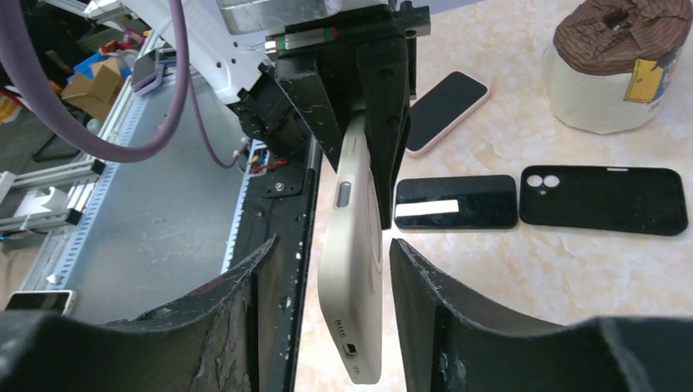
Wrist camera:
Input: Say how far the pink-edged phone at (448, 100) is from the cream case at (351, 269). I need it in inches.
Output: 17.9 in
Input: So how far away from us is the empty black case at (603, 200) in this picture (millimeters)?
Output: 387 mm
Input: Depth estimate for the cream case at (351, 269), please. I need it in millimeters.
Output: 127 mm
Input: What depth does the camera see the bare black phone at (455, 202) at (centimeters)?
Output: 44.6 cm
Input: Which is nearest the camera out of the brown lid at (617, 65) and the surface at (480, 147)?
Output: the brown lid at (617, 65)
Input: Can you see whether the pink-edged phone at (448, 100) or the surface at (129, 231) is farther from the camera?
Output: the surface at (129, 231)
